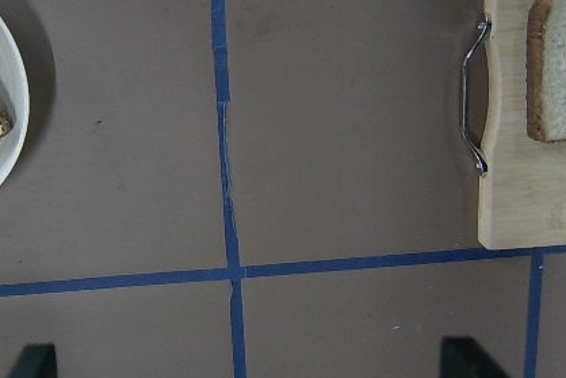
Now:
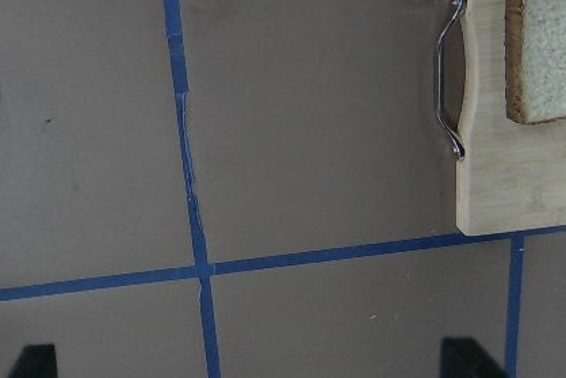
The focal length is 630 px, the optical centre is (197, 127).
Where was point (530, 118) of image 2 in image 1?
[549, 136]
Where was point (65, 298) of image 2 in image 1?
[102, 294]
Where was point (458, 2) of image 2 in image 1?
[483, 26]
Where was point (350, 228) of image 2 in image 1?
[376, 238]
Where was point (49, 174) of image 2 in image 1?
[96, 172]
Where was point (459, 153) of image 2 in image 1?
[482, 169]
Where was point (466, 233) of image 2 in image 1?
[487, 247]
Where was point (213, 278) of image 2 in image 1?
[244, 281]
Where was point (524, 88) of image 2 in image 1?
[544, 108]
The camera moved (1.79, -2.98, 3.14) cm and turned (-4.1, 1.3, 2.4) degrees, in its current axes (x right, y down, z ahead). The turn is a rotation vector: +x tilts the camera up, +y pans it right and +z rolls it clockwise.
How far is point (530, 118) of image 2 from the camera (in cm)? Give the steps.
In image 1: (549, 136)
Lens distortion: small
Corrected for the turn = (549, 136) rotated by (4.1, -1.3, -2.4) degrees = (530, 77)
Parallax in y = 77 - 118 = -41 px
Pixels from centre = 77 - 127 = -50 px
Depth = (focal length * move down - pixels from centre * move ahead) / parallax = (630 * (-2.98) - (-50) * 3.14) / (-41) = (-1877.4 - (-157)) / (-41) = -1720.4 / (-41) = 42.0 cm
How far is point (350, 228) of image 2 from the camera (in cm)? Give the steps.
In image 1: (376, 238)
Lens distortion: small
Corrected for the turn = (376, 238) rotated by (4.1, -1.3, -2.4) degrees = (363, 184)
Parallax in y = 184 - 228 = -44 px
Pixels from centre = 184 - 127 = 57 px
Depth = (focal length * move down - pixels from centre * move ahead) / parallax = (630 * (-2.98) - 57 * 3.14) / (-44) = (-1877.4 - 178.98) / (-44) = -2056.38 / (-44) = 46.7 cm
